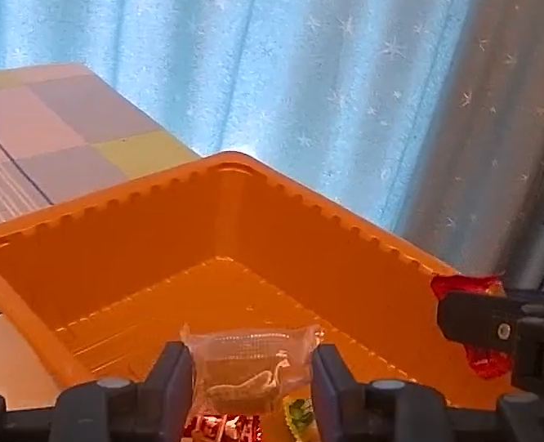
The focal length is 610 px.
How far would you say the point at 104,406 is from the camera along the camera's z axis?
93 mm

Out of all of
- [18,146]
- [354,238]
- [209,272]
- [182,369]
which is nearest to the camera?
[182,369]

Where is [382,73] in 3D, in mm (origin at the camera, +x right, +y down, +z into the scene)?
(172, -228, 916)

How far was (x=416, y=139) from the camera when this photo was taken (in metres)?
1.060

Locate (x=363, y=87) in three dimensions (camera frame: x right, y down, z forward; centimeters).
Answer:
(14.1, -20.7, 92.5)

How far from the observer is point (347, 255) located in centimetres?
37.0

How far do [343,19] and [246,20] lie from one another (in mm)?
156

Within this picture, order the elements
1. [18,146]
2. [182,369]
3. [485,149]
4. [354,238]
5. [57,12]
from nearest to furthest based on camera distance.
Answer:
[182,369] < [354,238] < [18,146] < [57,12] < [485,149]

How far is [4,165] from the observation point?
1.530 ft

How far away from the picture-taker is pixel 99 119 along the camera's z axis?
57.6 cm

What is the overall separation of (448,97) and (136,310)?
0.869 meters

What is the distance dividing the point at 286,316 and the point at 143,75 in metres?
0.530

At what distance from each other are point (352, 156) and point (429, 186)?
28.8 cm

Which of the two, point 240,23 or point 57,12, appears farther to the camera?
point 240,23

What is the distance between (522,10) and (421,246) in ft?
1.764

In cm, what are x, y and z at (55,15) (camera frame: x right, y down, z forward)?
(-27.4, -26.0, 71.0)

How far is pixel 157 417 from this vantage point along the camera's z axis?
10.2 centimetres

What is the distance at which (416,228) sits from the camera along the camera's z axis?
4.105 feet

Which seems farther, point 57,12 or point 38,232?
point 57,12

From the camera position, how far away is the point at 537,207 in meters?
1.216

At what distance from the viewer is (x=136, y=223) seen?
1.179ft

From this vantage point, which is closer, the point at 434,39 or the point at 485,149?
the point at 434,39

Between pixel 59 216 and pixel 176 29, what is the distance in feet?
1.745
